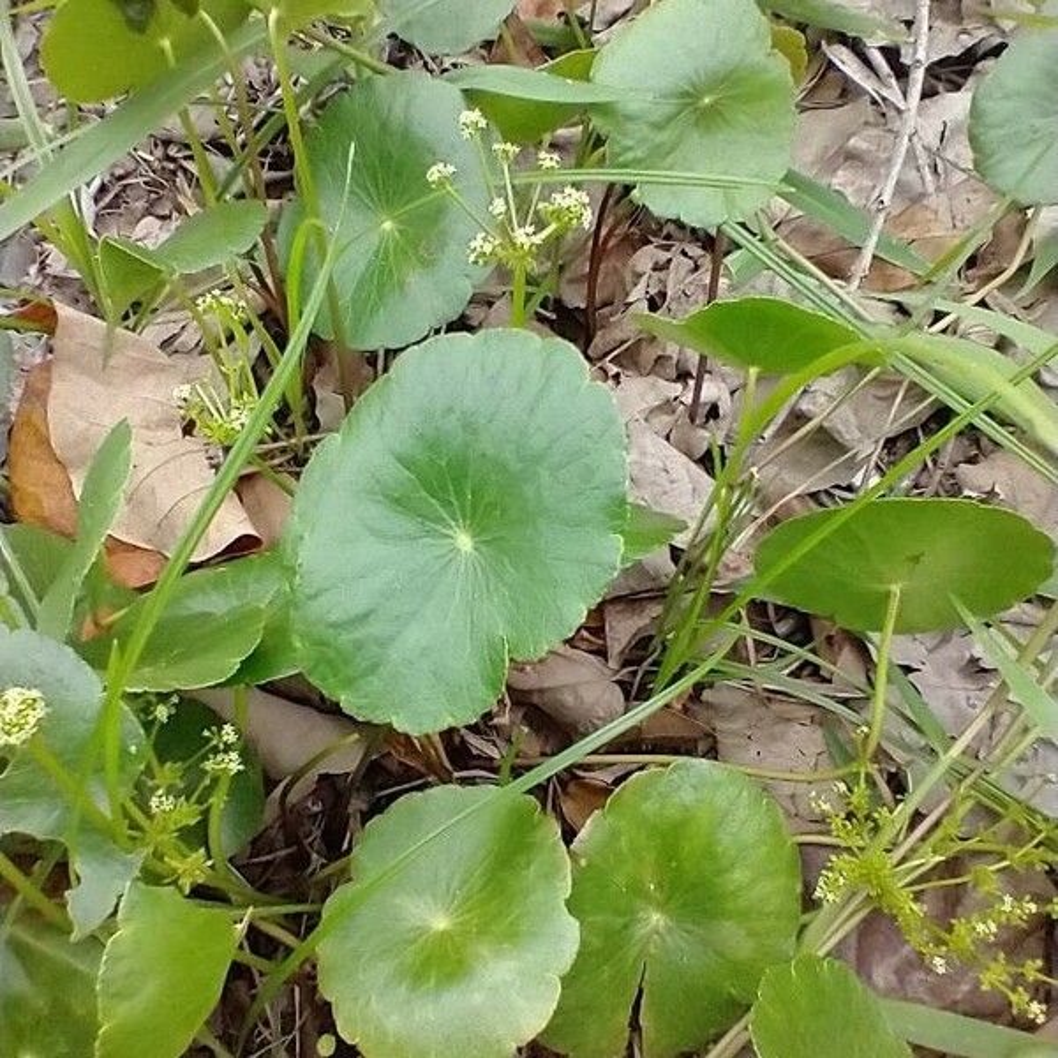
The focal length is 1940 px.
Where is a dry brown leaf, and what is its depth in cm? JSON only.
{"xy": [156, 434], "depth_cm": 34.4}
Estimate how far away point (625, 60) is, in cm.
32.8
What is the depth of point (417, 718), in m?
0.274
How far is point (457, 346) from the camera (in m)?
0.282
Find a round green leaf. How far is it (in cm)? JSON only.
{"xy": [455, 528], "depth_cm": 28.3}
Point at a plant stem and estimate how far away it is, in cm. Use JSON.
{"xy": [882, 676], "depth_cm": 29.5}
